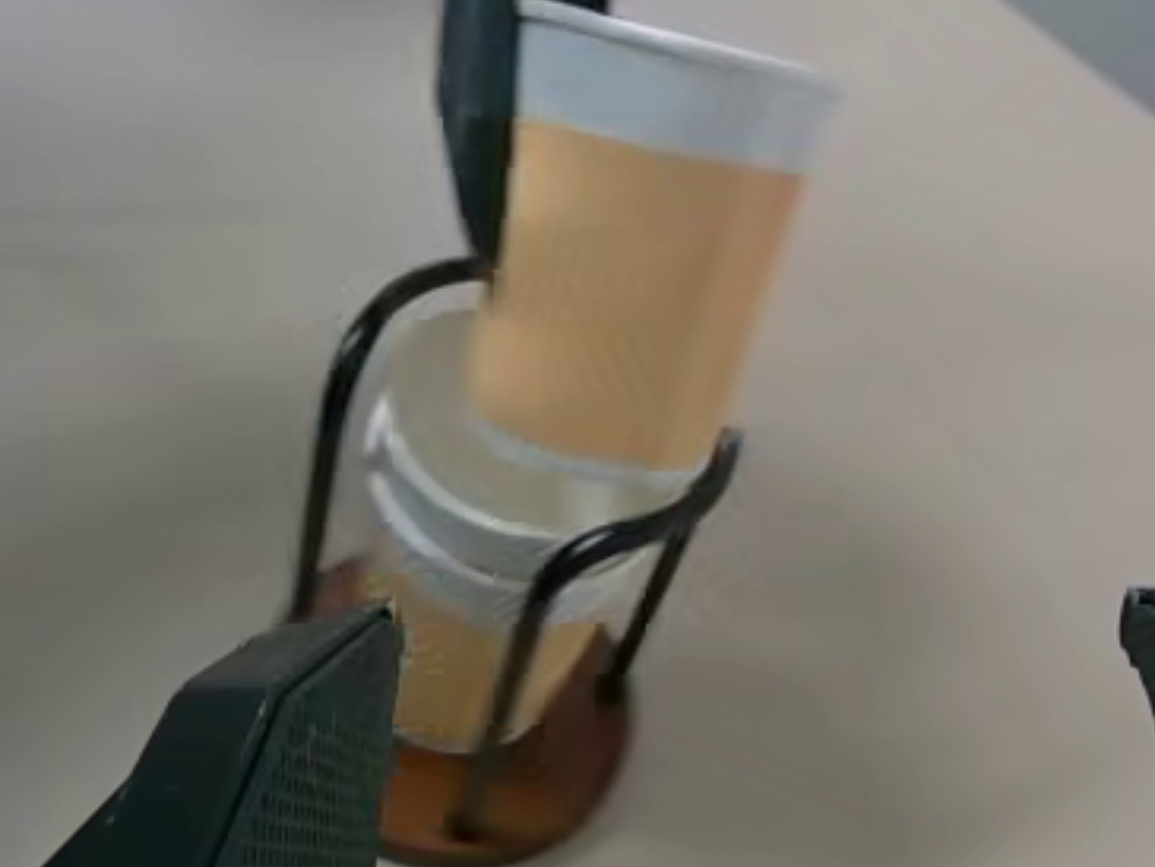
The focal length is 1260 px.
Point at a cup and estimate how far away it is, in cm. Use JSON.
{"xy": [662, 147], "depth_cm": 21.7}
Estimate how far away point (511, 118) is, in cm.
23.3
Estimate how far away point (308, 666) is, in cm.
8.7
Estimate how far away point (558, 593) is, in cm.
27.1
